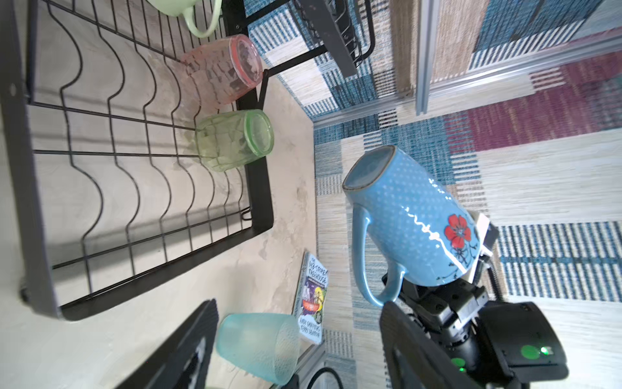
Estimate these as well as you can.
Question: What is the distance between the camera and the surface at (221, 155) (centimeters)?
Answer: About 31.5 centimeters

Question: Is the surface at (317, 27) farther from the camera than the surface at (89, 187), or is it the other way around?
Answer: The surface at (89, 187)

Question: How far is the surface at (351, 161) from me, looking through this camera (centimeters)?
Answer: About 82.1 centimeters

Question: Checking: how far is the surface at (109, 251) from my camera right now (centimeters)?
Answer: About 22.7 centimeters

